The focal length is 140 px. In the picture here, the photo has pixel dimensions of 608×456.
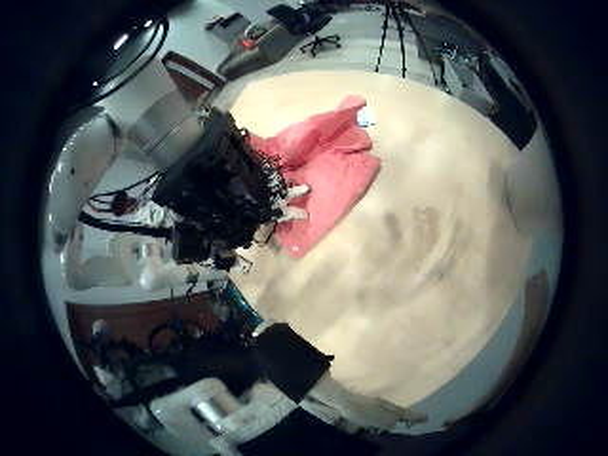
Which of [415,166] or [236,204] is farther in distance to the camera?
[415,166]

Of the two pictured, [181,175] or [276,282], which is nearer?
[181,175]

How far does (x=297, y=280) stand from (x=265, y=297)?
0.400 ft

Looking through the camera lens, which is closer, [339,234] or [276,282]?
[339,234]

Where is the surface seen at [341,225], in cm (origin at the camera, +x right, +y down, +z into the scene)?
(8.2, 0.1, 27.9)

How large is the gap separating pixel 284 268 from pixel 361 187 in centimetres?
24.9

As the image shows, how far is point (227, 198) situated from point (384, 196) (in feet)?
0.844

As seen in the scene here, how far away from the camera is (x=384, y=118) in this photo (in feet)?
0.785

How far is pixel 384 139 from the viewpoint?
0.791 feet

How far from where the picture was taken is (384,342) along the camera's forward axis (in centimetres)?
20.6

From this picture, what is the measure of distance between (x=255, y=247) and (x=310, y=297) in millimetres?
199

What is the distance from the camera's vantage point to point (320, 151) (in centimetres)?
28.0

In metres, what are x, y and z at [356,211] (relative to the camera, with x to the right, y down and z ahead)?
(0.110, -0.024, 0.266)

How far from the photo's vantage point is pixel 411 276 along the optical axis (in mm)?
205

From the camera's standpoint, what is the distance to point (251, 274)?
0.389 meters

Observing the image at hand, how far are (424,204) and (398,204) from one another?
51 mm

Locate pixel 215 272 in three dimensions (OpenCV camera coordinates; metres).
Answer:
(-0.314, 0.180, 0.472)

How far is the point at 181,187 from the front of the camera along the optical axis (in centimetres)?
10.3

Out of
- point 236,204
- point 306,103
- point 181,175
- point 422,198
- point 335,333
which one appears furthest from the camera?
point 306,103

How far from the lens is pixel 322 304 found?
282mm

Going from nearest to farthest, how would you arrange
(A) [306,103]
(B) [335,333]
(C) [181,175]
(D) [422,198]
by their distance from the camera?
(C) [181,175] → (D) [422,198] → (B) [335,333] → (A) [306,103]

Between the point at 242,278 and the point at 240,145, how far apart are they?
0.378m

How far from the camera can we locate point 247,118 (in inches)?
18.68
